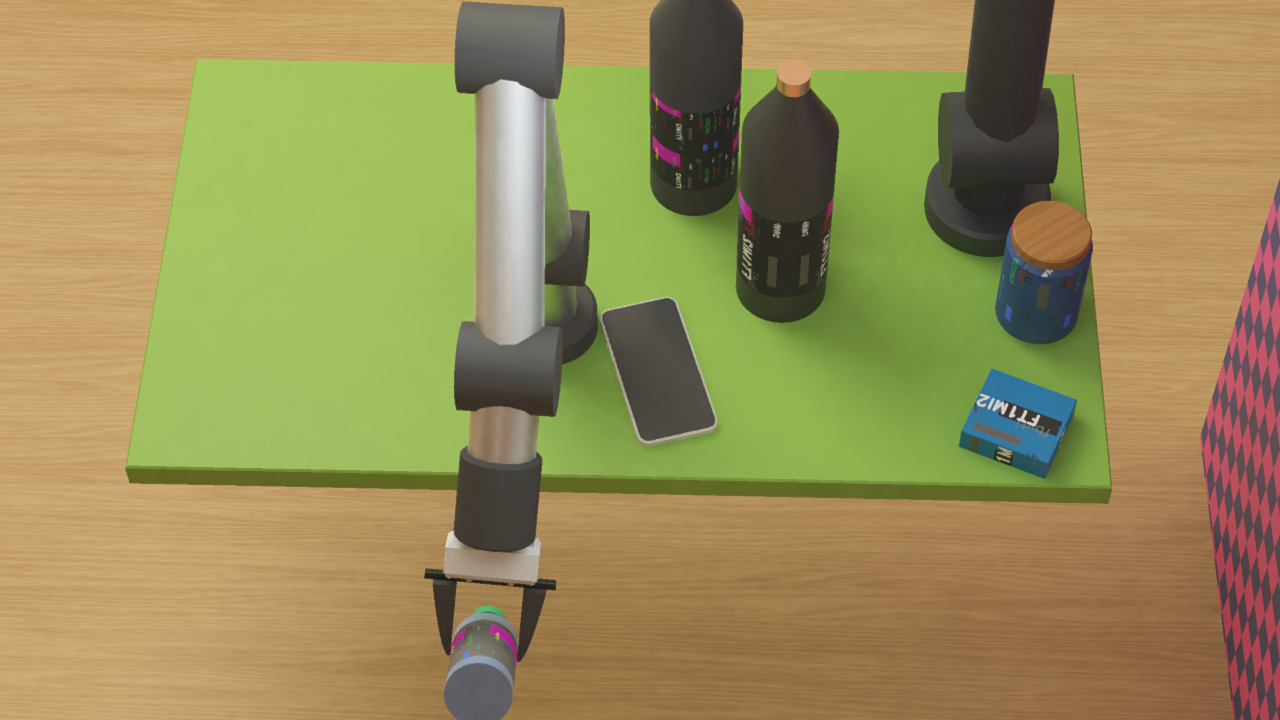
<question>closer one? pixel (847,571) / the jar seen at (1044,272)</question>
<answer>the jar seen at (1044,272)</answer>
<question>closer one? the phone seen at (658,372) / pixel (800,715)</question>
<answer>the phone seen at (658,372)</answer>
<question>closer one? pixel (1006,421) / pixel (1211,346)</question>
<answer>pixel (1006,421)</answer>
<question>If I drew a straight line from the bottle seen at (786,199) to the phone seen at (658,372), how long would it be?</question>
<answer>0.22 meters</answer>
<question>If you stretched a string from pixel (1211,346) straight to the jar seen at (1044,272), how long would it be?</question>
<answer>1.00 meters</answer>
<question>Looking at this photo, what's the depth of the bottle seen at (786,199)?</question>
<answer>2.31 meters</answer>
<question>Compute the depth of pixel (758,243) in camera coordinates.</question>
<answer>2.38 meters</answer>
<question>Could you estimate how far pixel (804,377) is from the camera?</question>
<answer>2.43 meters</answer>
